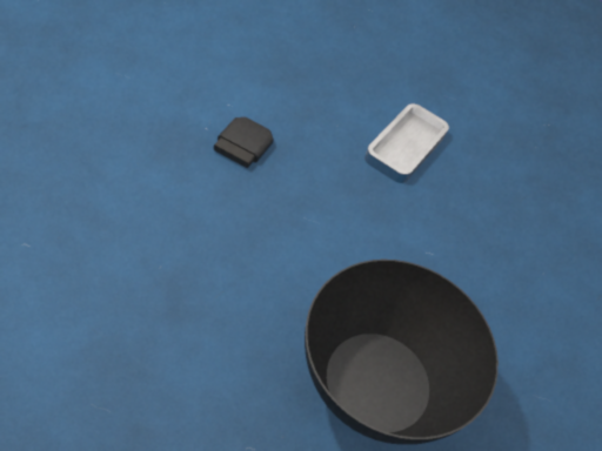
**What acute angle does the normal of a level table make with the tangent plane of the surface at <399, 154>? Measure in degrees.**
90

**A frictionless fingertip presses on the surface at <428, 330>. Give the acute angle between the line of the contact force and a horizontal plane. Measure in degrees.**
29

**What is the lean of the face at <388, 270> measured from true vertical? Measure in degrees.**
11

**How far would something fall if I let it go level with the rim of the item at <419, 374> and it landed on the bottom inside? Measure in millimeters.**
56

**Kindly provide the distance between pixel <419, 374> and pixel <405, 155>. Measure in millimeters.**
202

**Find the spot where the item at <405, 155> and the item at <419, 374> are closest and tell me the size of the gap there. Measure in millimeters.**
132

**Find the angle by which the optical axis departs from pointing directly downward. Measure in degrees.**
38

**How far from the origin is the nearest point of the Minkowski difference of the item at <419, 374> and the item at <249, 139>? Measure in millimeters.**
147

